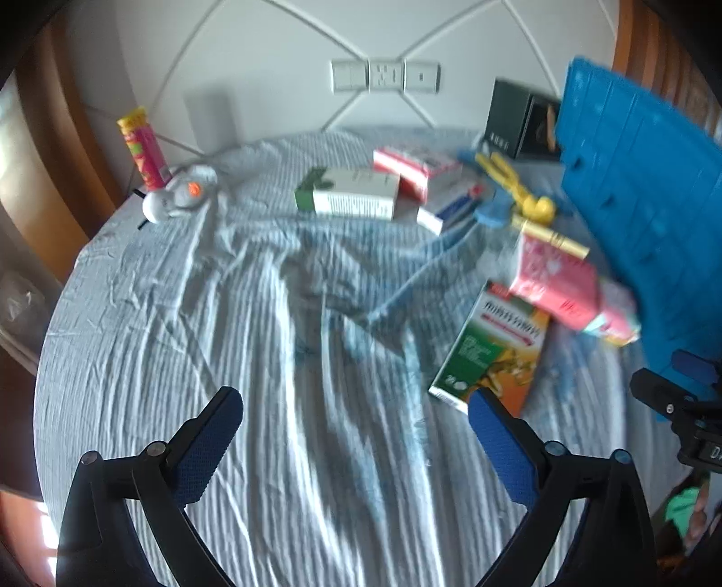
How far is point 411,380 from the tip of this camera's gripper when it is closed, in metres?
0.13

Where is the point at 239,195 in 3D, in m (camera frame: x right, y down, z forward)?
(-0.201, -0.193, 0.422)

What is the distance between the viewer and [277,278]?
313 millimetres

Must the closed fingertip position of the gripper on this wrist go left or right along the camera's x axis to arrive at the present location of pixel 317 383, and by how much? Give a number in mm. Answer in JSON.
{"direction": "left", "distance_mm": 35}

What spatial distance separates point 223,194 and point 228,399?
44.8cm

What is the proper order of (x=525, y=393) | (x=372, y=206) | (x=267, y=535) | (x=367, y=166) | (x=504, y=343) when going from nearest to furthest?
(x=267, y=535)
(x=525, y=393)
(x=504, y=343)
(x=372, y=206)
(x=367, y=166)

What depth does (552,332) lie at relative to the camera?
26.5 cm

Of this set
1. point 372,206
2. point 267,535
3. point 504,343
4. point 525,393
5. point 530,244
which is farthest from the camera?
point 372,206

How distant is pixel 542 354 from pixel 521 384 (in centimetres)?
6.5

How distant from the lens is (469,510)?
17.6 cm

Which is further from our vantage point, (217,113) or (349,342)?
(217,113)

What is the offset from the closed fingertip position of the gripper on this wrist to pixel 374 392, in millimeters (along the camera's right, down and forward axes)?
(16, 41, 110)

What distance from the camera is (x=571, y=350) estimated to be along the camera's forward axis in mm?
251

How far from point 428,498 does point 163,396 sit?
0.28 meters

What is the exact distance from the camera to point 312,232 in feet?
1.16

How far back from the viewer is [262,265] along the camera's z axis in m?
0.33

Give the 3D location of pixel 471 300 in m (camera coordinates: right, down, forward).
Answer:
(0.128, -0.009, 0.292)

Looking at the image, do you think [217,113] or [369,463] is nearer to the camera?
[369,463]

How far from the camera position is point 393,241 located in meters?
0.34

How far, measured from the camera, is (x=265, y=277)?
0.32 metres

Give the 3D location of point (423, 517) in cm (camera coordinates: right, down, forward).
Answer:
(5.5, 17.3, 17.7)

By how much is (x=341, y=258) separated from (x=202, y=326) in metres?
0.18

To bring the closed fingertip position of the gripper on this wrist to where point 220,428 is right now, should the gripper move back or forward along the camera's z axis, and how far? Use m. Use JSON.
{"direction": "back", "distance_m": 0.045}

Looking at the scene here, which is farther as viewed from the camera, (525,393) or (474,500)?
(525,393)

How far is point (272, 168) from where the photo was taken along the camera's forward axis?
1.534 ft

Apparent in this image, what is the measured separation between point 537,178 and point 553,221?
161 millimetres

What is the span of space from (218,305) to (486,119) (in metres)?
0.78
